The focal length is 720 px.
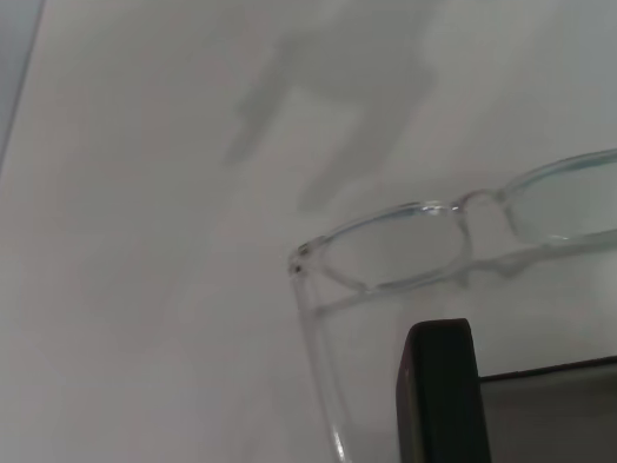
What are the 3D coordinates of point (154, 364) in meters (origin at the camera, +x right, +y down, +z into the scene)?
(-0.072, 0.063, 0.337)

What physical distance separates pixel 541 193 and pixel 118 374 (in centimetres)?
20.9

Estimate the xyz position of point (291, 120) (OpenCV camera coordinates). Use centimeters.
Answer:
(-0.9, -5.7, 36.7)

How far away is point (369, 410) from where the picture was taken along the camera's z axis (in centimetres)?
28.3

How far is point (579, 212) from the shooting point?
0.28 m

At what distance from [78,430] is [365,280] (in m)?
0.15

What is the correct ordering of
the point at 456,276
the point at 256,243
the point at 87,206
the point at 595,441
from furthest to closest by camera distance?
the point at 87,206 → the point at 256,243 → the point at 456,276 → the point at 595,441

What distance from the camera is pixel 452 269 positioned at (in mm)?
294

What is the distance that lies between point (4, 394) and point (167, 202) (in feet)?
0.43

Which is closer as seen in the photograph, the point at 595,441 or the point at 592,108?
the point at 595,441

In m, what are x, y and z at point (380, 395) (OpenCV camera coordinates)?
(0.028, 0.064, 0.283)

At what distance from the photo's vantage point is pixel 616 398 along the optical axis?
0.25m

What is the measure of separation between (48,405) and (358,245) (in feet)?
0.57

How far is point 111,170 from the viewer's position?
411 mm

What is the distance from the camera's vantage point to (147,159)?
401 mm

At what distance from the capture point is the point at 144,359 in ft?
1.12

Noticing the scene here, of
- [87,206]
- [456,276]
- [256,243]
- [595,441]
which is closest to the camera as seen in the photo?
[595,441]

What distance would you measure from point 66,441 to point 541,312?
22.3 cm

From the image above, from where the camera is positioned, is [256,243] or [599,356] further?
[256,243]

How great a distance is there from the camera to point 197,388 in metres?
0.32

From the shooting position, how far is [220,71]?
0.41m

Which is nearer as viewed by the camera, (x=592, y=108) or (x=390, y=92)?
(x=592, y=108)

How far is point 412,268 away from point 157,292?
131 mm
